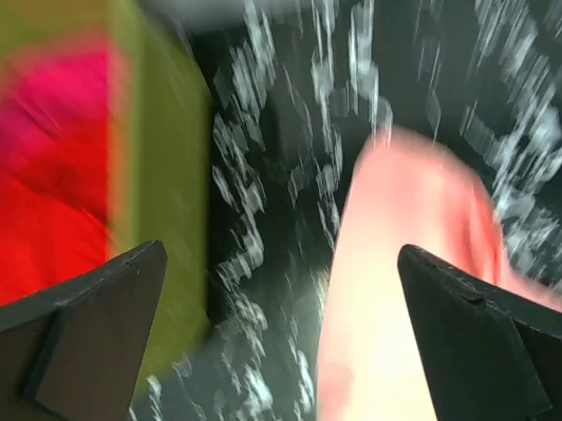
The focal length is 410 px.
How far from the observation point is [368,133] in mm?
407

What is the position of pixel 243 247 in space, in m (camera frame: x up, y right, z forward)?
(-0.040, -0.040, 0.446)

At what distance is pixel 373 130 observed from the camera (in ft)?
1.328

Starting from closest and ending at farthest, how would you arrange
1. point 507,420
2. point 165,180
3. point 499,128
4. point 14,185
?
1. point 507,420
2. point 165,180
3. point 499,128
4. point 14,185

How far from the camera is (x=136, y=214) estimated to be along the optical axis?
0.300 metres

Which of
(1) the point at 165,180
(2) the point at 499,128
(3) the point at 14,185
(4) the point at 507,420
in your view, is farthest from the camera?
(3) the point at 14,185

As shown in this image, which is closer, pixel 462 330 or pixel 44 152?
pixel 462 330

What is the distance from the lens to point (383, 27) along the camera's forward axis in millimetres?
405

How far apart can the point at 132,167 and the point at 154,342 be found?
144 mm

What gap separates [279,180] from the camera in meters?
0.435

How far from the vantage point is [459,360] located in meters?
0.100

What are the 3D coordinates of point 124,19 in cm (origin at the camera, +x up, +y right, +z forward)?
(13.8, -11.4, 29.4)

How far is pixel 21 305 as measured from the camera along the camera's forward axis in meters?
0.088

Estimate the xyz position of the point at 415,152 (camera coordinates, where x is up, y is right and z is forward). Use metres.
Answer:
(0.052, 0.121, 0.367)

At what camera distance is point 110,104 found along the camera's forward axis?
42.3 centimetres

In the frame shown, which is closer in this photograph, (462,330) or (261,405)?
(462,330)

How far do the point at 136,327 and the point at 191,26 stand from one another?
43.3cm

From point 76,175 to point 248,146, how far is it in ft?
0.575

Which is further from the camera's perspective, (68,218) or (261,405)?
(261,405)

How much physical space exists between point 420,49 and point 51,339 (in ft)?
1.326

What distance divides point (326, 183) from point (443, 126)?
4.86 inches

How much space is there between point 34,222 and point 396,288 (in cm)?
34.7

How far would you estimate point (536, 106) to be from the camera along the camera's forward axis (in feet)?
1.181
